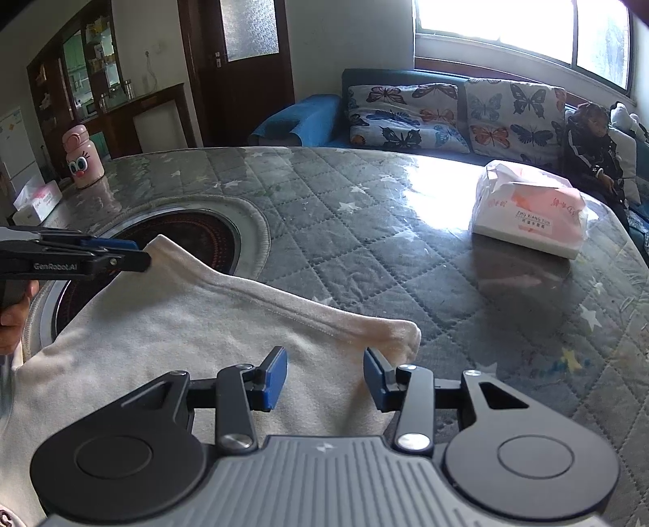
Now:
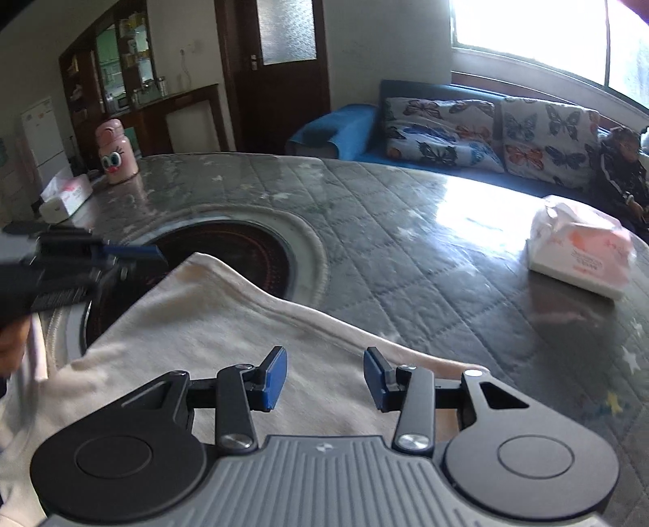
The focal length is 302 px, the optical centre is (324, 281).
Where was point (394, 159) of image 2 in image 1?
[358, 145]
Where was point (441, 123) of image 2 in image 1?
[405, 107]
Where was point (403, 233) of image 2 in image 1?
[344, 207]
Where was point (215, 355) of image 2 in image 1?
[164, 329]
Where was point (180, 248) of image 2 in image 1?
[142, 239]
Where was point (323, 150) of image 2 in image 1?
[286, 142]
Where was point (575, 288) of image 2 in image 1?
[524, 249]
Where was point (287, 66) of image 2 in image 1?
[251, 61]
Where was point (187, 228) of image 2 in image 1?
[146, 221]
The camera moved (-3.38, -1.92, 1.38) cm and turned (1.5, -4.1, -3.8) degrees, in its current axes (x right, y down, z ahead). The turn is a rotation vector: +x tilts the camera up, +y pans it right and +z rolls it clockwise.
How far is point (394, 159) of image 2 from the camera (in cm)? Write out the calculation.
In image 1: (358, 145)
Lens distortion: too large to triangulate
Estimated depth: about 133.6 cm
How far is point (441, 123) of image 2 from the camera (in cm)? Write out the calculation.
In image 1: (405, 107)
Lens distortion: too large to triangulate
Estimated depth: about 134.9 cm
